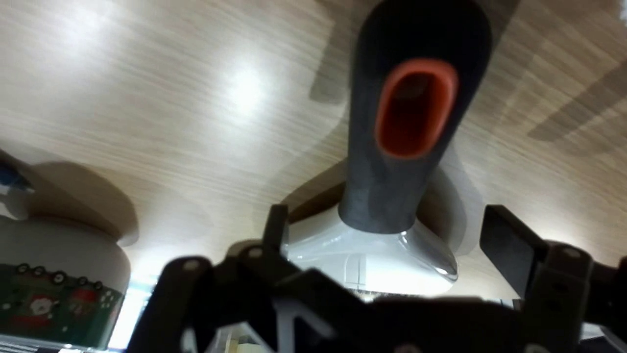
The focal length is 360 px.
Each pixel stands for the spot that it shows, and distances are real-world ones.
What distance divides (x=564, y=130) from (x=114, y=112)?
19.1 cm

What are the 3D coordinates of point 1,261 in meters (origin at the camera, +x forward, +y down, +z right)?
(0.249, 0.058, -0.218)

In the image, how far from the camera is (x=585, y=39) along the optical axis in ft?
0.351

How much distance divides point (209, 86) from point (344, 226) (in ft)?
0.281

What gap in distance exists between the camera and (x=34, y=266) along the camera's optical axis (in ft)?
0.830

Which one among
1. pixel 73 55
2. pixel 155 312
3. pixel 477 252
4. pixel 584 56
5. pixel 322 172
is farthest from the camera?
pixel 477 252

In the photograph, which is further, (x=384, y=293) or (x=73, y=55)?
(x=384, y=293)

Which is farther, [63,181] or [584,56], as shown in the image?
[63,181]

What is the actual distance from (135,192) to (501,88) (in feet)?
0.717

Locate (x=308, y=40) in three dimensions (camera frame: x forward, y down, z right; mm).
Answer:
(118, -45, -3)

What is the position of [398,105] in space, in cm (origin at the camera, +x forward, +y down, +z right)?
(12.3, -2.5, 2.8)

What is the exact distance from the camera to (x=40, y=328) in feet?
0.793

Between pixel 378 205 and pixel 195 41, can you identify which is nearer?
pixel 195 41

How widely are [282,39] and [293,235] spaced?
119mm

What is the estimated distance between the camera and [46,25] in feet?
0.413

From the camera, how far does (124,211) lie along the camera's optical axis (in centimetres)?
26.6

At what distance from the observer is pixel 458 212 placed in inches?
8.27

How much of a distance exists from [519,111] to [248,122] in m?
0.109

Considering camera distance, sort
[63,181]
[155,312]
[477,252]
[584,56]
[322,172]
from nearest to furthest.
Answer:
[155,312] → [584,56] → [322,172] → [63,181] → [477,252]

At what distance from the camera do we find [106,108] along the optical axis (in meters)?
0.162

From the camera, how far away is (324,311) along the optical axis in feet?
0.273

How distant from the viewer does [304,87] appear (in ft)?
0.449

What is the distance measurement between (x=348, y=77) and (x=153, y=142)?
109 mm
